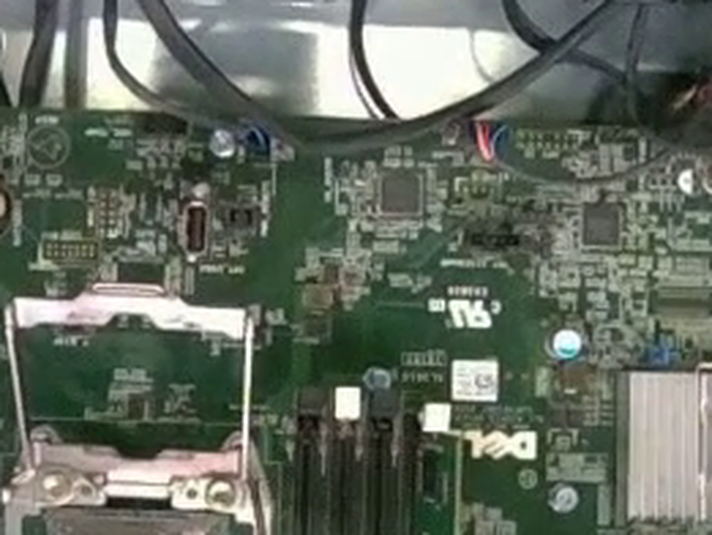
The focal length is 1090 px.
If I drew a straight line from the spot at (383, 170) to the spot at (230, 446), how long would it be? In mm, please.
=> Approximately 90 millimetres.
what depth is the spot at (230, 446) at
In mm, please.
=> Approximately 302 millimetres.
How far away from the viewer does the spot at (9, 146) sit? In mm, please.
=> Approximately 307 millimetres.
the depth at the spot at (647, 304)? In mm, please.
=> Approximately 319 millimetres.
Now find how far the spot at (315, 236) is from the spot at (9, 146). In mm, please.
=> Approximately 92 millimetres.
